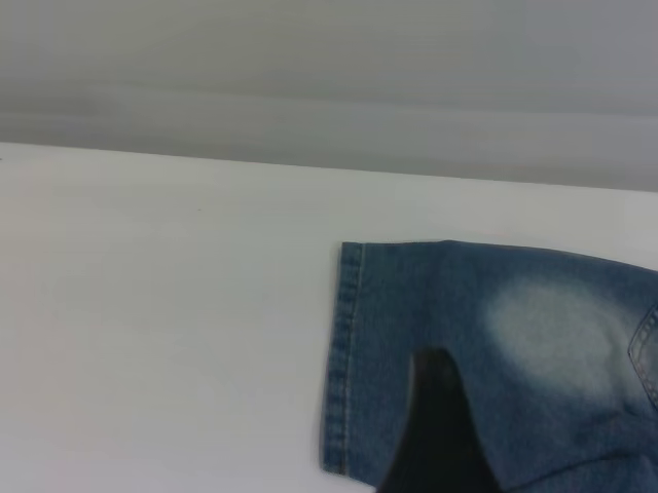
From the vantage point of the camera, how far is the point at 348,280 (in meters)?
0.512

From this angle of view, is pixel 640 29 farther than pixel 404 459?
Yes

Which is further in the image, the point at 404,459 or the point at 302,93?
the point at 302,93

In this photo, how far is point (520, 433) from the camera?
0.451 m

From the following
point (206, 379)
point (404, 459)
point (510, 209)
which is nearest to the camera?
point (404, 459)

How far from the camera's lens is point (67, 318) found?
1.514 feet

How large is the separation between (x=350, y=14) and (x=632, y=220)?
1.062ft

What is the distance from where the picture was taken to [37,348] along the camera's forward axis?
1.463 ft

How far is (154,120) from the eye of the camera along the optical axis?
59.1cm

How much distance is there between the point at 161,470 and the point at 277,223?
217mm

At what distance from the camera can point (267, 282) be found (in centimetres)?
50.2

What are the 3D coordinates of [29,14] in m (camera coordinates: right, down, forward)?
(-0.238, -0.186, 0.493)

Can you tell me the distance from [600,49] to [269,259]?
13.18 inches

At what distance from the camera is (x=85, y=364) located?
1.460 ft

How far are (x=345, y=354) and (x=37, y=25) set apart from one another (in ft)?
1.164

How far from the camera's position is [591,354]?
496 millimetres

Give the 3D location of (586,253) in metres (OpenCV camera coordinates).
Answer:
(0.223, -0.001, 0.565)

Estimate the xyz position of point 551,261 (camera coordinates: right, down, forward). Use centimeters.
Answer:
(18.5, 0.6, 54.3)

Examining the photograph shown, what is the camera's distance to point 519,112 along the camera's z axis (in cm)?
60.3

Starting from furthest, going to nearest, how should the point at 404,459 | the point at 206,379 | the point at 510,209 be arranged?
1. the point at 510,209
2. the point at 206,379
3. the point at 404,459

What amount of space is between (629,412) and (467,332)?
0.130 metres

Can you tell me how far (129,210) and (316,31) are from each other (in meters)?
0.213
